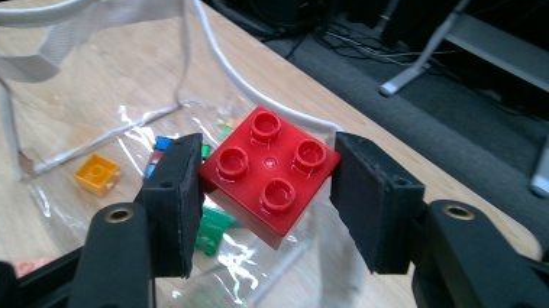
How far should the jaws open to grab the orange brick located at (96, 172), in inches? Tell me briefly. roughly 1.5 in
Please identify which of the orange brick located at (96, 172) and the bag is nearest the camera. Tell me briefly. The bag, I think.
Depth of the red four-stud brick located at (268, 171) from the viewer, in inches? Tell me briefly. Maybe 3.5 in.
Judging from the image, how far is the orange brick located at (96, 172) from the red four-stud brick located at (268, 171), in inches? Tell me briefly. Around 11.1 in, point to point.
